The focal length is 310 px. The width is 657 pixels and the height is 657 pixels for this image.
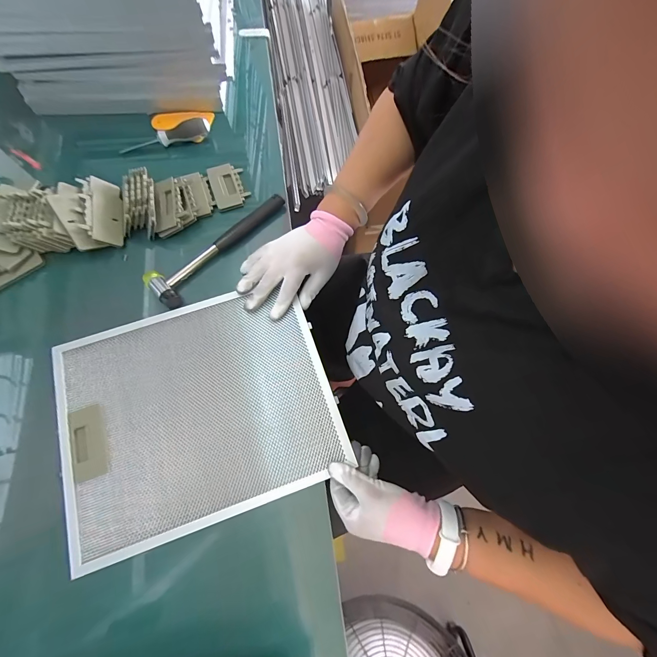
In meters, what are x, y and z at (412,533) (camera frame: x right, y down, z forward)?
(0.090, 0.220, 0.334)

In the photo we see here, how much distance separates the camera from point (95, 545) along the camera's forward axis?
1.156ft

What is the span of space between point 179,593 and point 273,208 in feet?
2.19

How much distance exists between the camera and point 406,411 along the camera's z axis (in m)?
0.31

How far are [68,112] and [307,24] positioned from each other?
2.183 feet

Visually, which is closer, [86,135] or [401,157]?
[401,157]

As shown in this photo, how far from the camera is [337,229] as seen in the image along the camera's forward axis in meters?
0.44

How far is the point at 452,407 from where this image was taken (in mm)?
253

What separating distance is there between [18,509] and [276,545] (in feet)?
2.44

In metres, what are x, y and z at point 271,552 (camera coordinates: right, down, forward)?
(-0.114, 0.446, 0.620)

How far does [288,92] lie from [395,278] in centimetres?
71.3

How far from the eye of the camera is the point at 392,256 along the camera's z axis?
11.48 inches

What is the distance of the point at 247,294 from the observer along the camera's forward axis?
0.45m

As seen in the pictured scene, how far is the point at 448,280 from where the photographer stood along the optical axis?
0.882 feet

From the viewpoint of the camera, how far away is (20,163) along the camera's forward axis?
3.849ft

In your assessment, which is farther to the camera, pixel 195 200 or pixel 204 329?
pixel 195 200

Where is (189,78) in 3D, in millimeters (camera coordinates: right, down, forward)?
(-230, -413, 514)

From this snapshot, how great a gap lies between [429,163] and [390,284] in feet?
0.36

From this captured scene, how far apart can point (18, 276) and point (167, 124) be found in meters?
0.35

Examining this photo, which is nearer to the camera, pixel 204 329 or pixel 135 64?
pixel 204 329

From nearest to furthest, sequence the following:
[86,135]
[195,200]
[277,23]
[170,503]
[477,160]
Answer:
[477,160] < [170,503] < [195,200] < [86,135] < [277,23]

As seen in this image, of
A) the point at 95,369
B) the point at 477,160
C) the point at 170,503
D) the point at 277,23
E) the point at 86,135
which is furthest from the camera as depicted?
the point at 277,23

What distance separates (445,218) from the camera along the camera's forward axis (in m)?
0.25
